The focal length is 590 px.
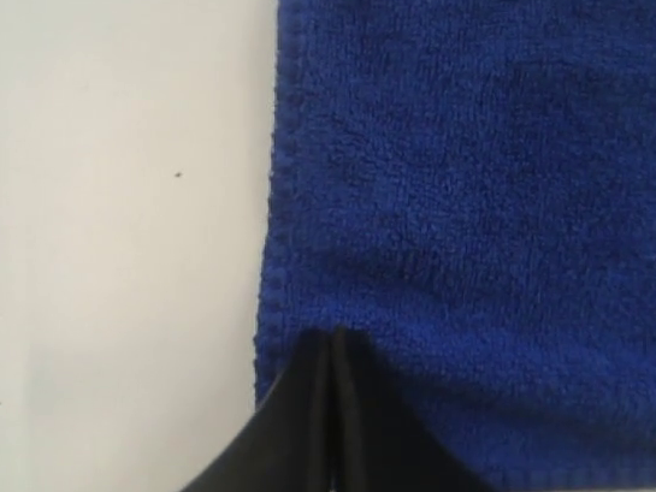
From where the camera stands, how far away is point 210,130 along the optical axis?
4.25 inches

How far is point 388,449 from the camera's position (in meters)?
0.077

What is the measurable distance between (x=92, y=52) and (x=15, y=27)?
0.014 metres

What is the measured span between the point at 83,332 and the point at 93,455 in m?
0.023

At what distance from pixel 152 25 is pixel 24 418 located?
0.075m

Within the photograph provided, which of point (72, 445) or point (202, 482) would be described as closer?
point (202, 482)

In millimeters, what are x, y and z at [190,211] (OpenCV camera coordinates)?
(-25, -6, 108)

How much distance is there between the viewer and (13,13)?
103 millimetres

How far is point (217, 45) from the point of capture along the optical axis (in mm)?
108

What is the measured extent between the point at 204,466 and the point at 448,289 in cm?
5.6

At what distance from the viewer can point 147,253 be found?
0.108 meters

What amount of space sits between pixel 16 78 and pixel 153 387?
6.0 centimetres

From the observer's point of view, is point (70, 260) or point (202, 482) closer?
point (202, 482)

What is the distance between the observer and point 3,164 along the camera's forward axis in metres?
0.104

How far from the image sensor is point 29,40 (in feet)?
0.339

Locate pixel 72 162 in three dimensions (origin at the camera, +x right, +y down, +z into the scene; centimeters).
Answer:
(-4.5, -1.5, 10.5)

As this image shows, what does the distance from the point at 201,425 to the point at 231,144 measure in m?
0.053

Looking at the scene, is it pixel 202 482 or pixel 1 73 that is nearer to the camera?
pixel 202 482

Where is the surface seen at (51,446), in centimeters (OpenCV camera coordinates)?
(-5.0, 3.6, 11.0)

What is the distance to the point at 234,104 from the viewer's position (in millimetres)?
109

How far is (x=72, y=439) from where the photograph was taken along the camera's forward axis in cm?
11.0
